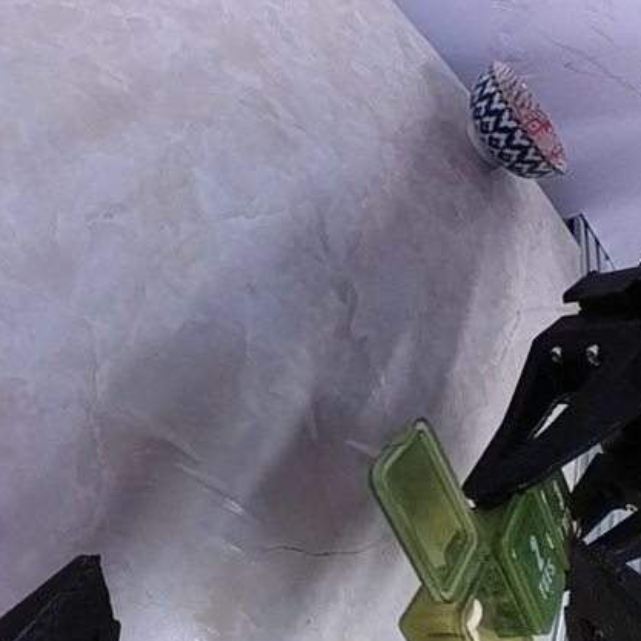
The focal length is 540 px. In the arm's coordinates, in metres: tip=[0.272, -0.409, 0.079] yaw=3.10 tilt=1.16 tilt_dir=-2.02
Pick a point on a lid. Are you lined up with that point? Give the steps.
Lid: pixel (414, 483)
Going straight down, the gripper lands at: (175, 592)
Offset right in the image ≈ 0.024 m
Offset up in the image ≈ 0.024 m
Image right, in the arm's axes = (cos(yaw), sin(yaw)) = (cos(3.10), sin(3.10)) = (-0.999, 0.042)
Image up, in the arm's axes = (-sin(yaw), cos(yaw)) = (-0.042, -0.999)
Move = offset right * image right + offset up * image up = 0.024 * (-0.999, 0.042) + 0.024 * (-0.042, -0.999) = (-0.025, -0.023) m
Target = tip + move = (0.272, -0.409) + (-0.025, -0.023) = (0.247, -0.432) m
Distance to move = sqrt((-0.025)^2 + (-0.023)^2) = 0.034 m
Lined up (within 0.02 m)? 0.034 >= 0.02, so no
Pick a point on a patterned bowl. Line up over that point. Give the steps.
Patterned bowl: pixel (509, 129)
Going straight down, the gripper lands at: (175, 592)
Offset right in the image ≈ 0.209 m
Offset up in the image ≈ 0.323 m
Image right, in the arm's axes = (cos(yaw), sin(yaw)) = (cos(3.10), sin(3.10)) = (-0.999, 0.042)
Image up, in the arm's axes = (-sin(yaw), cos(yaw)) = (-0.042, -0.999)
Move = offset right * image right + offset up * image up = 0.209 * (-0.999, 0.042) + 0.323 * (-0.042, -0.999) = (-0.222, -0.314) m
Target = tip + move = (0.272, -0.409) + (-0.222, -0.314) = (0.050, -0.723) m
Distance to move = sqrt((-0.222)^2 + (-0.314)^2) = 0.385 m
Lined up already (within 0.02 m)? 0.385 >= 0.02, so no
